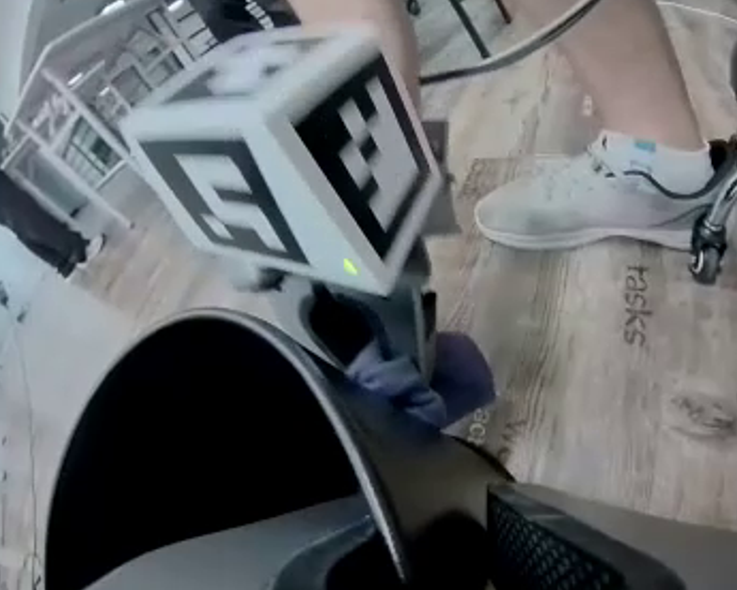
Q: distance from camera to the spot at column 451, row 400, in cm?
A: Estimated at 20.2 cm.
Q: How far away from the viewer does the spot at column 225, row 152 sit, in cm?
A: Roughly 8.4 cm.
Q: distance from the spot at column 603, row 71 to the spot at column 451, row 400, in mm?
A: I'd say 324 mm.
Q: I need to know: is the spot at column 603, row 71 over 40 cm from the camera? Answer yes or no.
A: no
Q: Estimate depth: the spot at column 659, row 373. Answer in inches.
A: The spot at column 659, row 373 sits about 8.3 in away.
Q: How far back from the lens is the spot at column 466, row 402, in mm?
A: That's 205 mm.
